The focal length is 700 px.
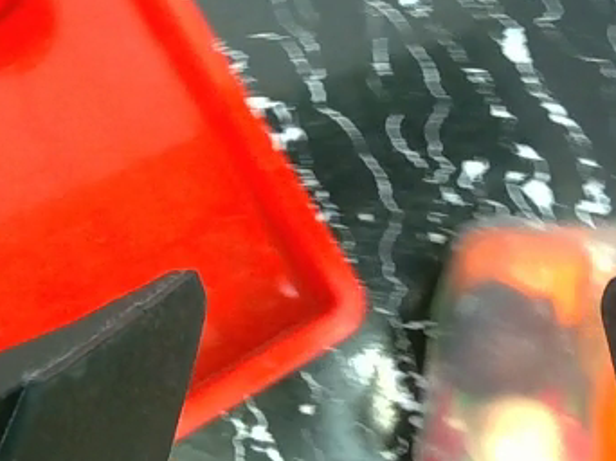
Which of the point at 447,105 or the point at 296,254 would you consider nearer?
the point at 296,254

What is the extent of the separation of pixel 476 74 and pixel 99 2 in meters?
0.26

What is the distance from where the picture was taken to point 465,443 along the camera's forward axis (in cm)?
33.7

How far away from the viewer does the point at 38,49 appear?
1.541 feet

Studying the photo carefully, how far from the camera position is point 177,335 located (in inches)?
5.48

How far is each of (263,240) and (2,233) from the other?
154 mm

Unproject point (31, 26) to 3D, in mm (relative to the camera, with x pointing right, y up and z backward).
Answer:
(-175, 131, -472)

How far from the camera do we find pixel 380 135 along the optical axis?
472 millimetres

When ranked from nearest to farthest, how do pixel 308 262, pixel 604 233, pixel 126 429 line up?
pixel 126 429 < pixel 308 262 < pixel 604 233

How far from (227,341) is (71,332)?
334mm

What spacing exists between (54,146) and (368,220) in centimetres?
20.0

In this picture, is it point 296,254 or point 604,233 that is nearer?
point 296,254

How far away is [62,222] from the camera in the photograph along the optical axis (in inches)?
17.72

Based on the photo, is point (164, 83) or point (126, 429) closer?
point (126, 429)

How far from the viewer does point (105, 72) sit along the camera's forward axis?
1.538 ft

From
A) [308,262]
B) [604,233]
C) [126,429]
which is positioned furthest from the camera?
[604,233]

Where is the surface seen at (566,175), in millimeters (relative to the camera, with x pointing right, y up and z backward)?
(181, 38, -472)

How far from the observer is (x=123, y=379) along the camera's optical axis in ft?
0.38

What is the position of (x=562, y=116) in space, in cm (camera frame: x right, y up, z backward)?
(18.2, 8.2, -48.0)

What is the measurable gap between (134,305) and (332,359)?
1.084 feet

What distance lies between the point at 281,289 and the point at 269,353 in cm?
8.3

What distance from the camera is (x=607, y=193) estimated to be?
471 mm

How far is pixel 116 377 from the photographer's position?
11.2cm
